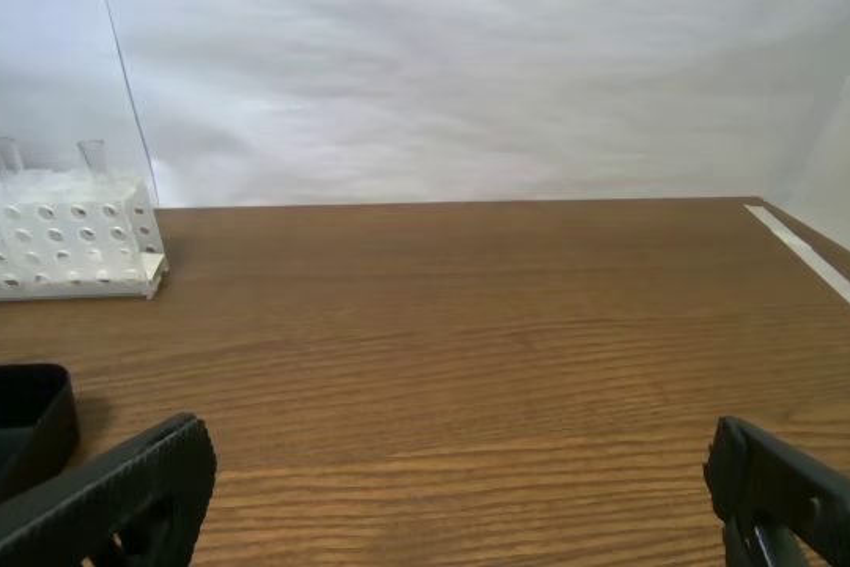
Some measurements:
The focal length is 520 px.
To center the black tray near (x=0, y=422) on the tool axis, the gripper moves 27.8 cm left and 14.2 cm down.
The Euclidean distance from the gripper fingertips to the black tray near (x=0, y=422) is 34.8 cm.
